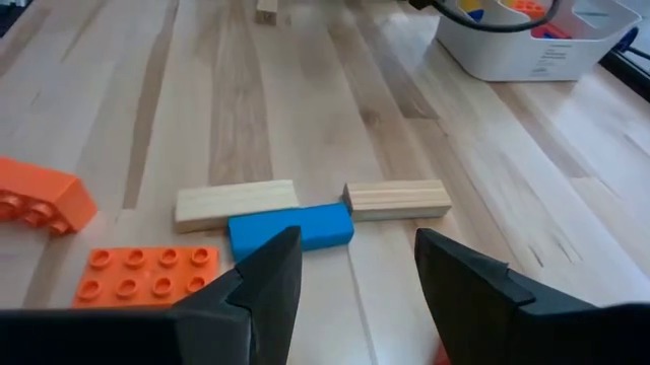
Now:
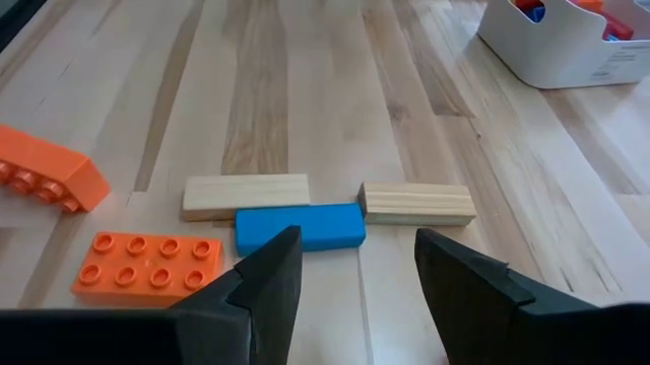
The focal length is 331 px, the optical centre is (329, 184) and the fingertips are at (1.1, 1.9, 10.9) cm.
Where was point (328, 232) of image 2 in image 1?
[319, 231]
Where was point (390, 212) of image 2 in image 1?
[374, 208]
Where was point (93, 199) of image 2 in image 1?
[83, 218]
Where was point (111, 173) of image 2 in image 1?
[97, 192]
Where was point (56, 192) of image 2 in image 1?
[46, 212]
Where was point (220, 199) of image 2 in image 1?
[212, 208]
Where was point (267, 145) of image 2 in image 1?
[251, 155]
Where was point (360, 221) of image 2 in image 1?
[347, 219]
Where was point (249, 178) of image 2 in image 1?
[237, 187]
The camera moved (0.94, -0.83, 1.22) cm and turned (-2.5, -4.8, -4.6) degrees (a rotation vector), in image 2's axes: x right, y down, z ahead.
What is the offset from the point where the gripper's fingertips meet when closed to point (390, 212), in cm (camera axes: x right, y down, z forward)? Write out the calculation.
Match in image 1: (374, 208)
Lens distortion: small
Without the rotation = (374, 208) rotated by (2.5, 4.8, 4.6) degrees = (401, 198)
Disparity in y = 198 − 212 = -14 px
Pixels from centre = 198 − 184 = 14 px
Depth = (focal length × move down − pixels from centre × move ahead) / disparity = (331 × (-0.83) − 14 × 1.22) / (-14) = (-274.73 − 17.08) / (-14) = -291.81 / (-14) = 20.8 cm
Right of the camera = (x − centre x) × depth / focal length = (390 − 329) × 20.8 / 331 = 3.8 cm
Down from the camera = (y − centre y) × depth / focal length = (212 − 184) × 20.8 / 331 = 1.8 cm
From the fingertips = (right, down, depth) − fingertips = (3.8, 1.8, 20.8) − (1.1, 1.9, 10.9) = (2.7, -0.1, 9.9) cm
Between the fingers? no
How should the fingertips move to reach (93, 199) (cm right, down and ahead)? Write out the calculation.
Match in image 1: (83, 218)
Lens distortion: small
Without the rotation = (83, 218) rotated by (2.5, 4.8, 4.6) degrees = (123, 184)
Disparity in x = 123 − 93 = 30 px
Pixels from centre = 123 − 329 = -206 px
Depth = (focal length × move right − pixels from centre × move ahead) / disparity = (331 × 0.94 − (-206) × 1.22) / 30 = (311.14 − (-251.32)) / 30 = 562.46 / 30 = 18.7 cm
Right of the camera ≈ -13.5 cm
Down from the camera ≈ 0.8 cm
From the fingertips = (right, down, depth) − fingertips = (-13.5, 0.8, 18.7) − (1.1, 1.9, 10.9) = (-14.6, -1.1, 7.8) cm
Between the fingers? no
